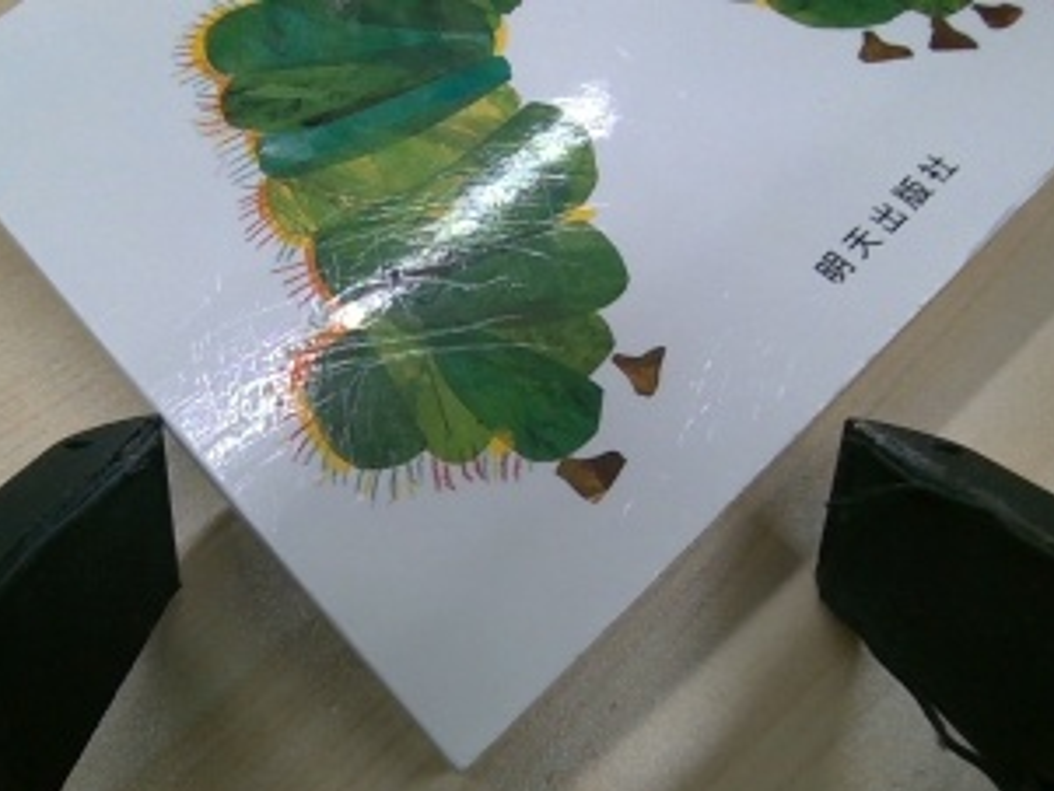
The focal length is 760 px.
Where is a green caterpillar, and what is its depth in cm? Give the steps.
Position in the image: (421, 176)
Opposite edges: (290, 284), (581, 206)
Apparent size = sqrt((581 - 290)**2 + (284 - 206)**2) = 301 px
Actual size ~ 3.7 cm
Depth = focal length * actual size / apparent size = 760 * 3.7 / 301 = 9.3 cm
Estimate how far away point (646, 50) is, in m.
0.104
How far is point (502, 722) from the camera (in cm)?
7.5
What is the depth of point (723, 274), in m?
0.091
